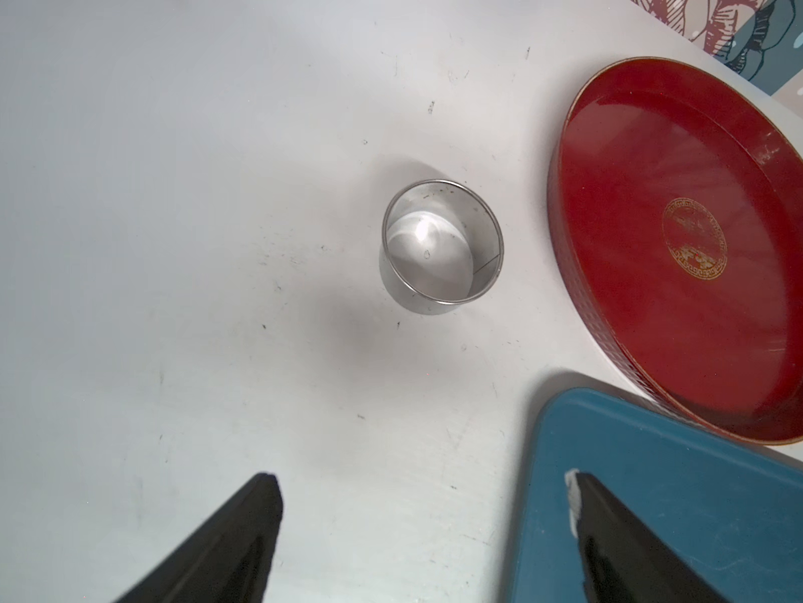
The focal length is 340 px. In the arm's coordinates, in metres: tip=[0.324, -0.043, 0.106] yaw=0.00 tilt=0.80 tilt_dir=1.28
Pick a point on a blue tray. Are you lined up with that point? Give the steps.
Blue tray: pixel (779, 536)
Where the gripper would land if lowered straight down: (376, 445)
Gap right in the picture ≈ 0.282 m
Gap up in the picture ≈ -0.064 m
Picture right, in the arm's axes = (cos(yaw), sin(yaw)) = (cos(0.00), sin(0.00)) = (1.000, 0.000)
Picture up, in the arm's axes = (-sin(yaw), cos(yaw)) = (0.000, 1.000)
Move = gap right × picture right + gap up × picture up = 0.282 × (1.000, 0.000) + (-0.064) × (0.000, 1.000) = (0.282, -0.064) m
Goal = tip + move = (0.324, -0.043) + (0.282, -0.064) = (0.606, -0.107) m
Length of the move = √(0.282² + (-0.064)²) = 0.289 m
Lined up (within 0.02 m)? 0.289 ≥ 0.02, so no
